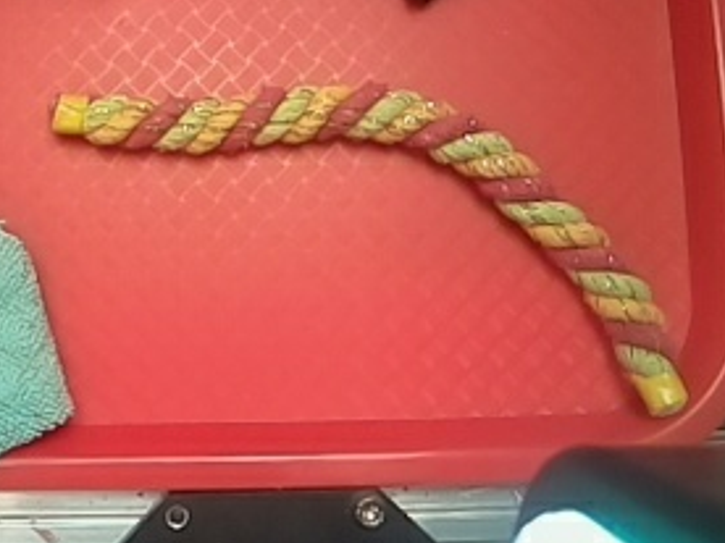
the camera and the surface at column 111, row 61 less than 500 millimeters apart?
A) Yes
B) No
A) Yes
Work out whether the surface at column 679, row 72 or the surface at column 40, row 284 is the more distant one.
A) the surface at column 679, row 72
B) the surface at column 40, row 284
A) the surface at column 679, row 72
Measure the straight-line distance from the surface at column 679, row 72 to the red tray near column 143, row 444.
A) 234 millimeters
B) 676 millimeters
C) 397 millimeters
A) 234 millimeters
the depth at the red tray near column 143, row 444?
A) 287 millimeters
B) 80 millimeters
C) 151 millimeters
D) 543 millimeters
A) 287 millimeters
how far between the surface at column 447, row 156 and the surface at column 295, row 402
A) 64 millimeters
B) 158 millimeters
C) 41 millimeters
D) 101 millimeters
D) 101 millimeters
